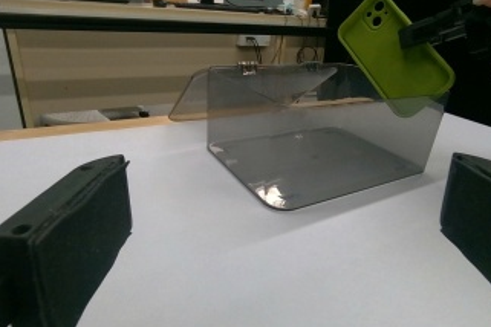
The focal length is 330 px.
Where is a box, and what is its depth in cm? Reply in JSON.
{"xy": [312, 141], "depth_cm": 27.8}
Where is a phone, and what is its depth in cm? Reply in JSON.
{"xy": [410, 74], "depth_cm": 38.4}
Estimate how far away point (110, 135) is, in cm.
42.8
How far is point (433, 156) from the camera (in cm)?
44.4
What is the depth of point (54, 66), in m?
1.262
